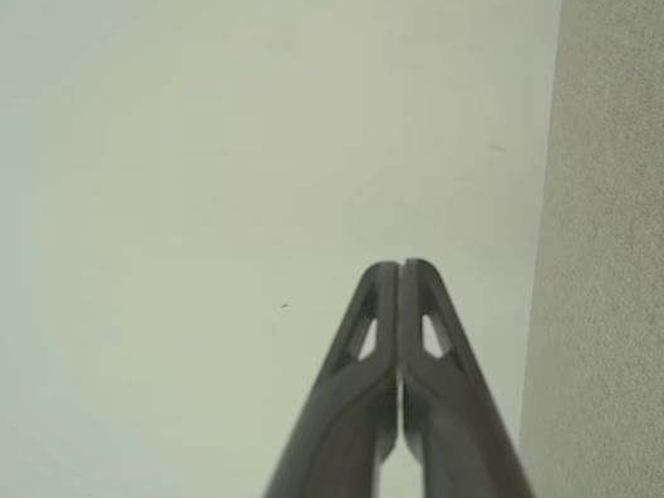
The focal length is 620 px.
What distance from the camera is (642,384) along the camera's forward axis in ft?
0.918

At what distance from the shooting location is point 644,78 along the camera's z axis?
276 mm

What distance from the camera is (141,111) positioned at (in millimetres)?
507

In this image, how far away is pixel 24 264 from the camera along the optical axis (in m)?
0.549

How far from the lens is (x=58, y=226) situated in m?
0.538

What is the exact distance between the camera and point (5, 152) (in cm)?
51.8

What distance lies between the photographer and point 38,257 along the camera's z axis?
1.797 feet

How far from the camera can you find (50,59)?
1.618 feet

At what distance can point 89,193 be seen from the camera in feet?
1.733
